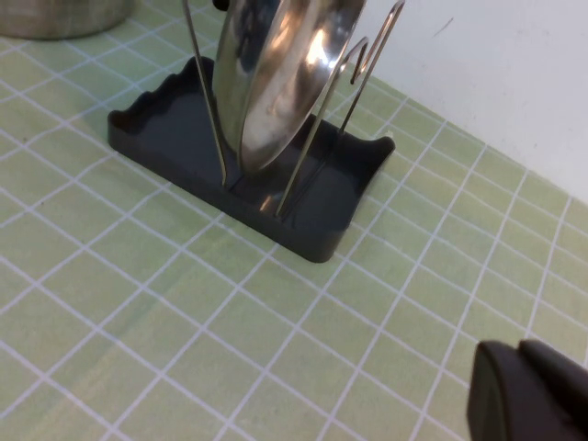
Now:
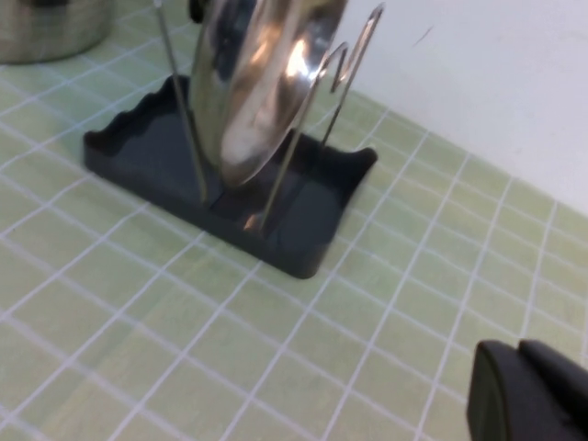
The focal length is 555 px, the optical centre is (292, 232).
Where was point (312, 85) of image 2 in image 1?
[332, 75]
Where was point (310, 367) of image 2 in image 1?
[323, 347]
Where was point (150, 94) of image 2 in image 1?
[172, 74]
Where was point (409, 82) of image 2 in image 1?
[429, 71]
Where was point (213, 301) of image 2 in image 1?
[231, 280]
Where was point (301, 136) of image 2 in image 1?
[322, 122]
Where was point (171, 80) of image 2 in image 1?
[193, 61]
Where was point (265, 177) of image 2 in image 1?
[285, 161]
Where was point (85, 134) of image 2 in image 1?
[110, 113]
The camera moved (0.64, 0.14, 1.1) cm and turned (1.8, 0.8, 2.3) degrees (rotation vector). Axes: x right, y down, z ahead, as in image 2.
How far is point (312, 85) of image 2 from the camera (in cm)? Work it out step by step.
Same point in image 1: (332, 75)
Lens distortion: small
Without the rotation = (332, 75) rotated by (-1.8, -0.8, -2.3) degrees = (318, 92)
Parallax in y = 92 - 85 = 7 px, too small to triangulate
Depth ≈ 42.6 cm
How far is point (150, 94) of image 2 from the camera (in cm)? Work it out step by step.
Same point in image 1: (172, 74)
Lens distortion: small
Without the rotation = (172, 74) rotated by (-1.8, -0.8, -2.3) degrees = (159, 97)
Parallax in x = 159 - 150 = 9 px, too small to triangulate
Depth ≈ 48.4 cm
